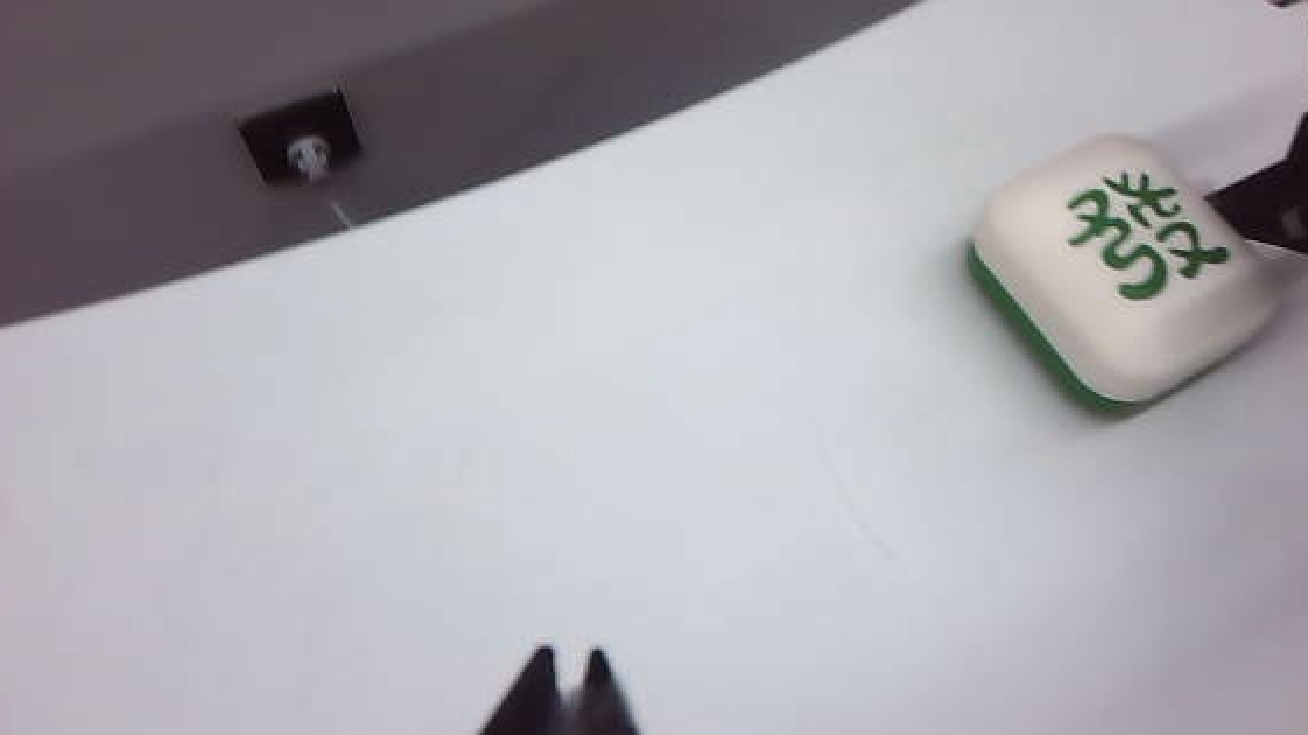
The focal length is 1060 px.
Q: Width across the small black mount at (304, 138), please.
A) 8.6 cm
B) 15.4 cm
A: A) 8.6 cm
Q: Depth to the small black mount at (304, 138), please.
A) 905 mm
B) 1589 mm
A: A) 905 mm
